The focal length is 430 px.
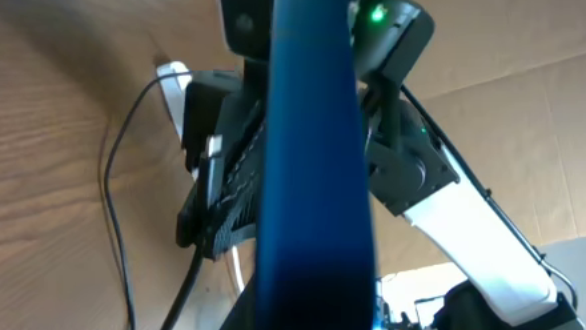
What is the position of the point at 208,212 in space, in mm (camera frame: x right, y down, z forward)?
(-32, 18, 168)

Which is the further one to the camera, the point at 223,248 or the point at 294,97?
the point at 223,248

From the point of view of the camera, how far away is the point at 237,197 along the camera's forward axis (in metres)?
0.186

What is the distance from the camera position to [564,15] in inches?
34.51

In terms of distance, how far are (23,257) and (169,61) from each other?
42.1 cm

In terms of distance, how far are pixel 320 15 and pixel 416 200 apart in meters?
0.268

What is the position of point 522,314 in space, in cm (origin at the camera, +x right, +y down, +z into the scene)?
(20.6, 13.4, 38.9)

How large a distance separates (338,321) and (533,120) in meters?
1.046

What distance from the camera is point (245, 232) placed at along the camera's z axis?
0.200 meters

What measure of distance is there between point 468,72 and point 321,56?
0.975 metres

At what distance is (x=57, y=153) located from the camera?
40.9 centimetres

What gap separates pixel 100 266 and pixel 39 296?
0.257 feet

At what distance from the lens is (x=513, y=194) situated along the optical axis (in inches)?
38.94

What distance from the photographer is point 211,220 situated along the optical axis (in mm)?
168

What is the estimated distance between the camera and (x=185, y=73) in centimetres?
66.7

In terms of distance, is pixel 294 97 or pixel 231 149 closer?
pixel 294 97

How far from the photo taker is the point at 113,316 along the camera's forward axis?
0.429m

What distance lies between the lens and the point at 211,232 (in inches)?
6.66

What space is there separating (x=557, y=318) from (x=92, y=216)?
44.0cm

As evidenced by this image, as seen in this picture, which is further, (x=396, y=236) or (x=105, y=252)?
(x=396, y=236)

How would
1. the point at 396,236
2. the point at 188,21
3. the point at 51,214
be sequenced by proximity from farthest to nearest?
the point at 396,236
the point at 188,21
the point at 51,214

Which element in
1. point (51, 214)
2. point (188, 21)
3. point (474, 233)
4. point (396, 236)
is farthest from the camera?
point (396, 236)

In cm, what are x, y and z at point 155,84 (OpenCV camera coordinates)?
(-20.0, -11.8, 62.7)
